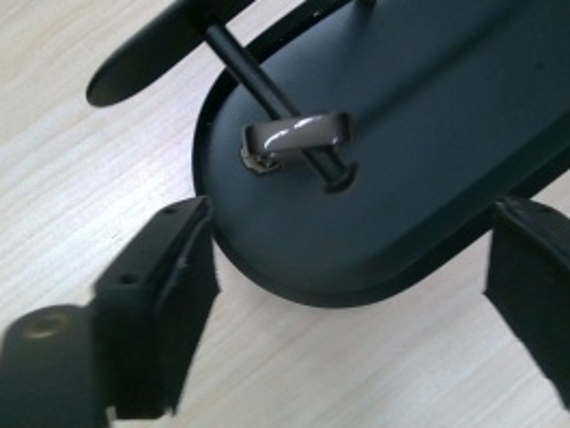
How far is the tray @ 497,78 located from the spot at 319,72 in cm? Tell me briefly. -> Roughly 10.5 cm in a straight line.
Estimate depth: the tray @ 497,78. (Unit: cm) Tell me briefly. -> Maybe 26.4 cm.
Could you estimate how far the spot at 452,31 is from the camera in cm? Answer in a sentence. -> The spot at 452,31 sits about 26.1 cm away.
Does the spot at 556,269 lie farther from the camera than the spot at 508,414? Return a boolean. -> false
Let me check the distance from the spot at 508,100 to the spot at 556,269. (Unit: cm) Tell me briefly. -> About 22.2 cm, straight-line.
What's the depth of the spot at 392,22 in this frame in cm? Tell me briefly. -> About 26.0 cm.
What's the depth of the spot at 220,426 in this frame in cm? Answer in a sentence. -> The depth is 27.6 cm.
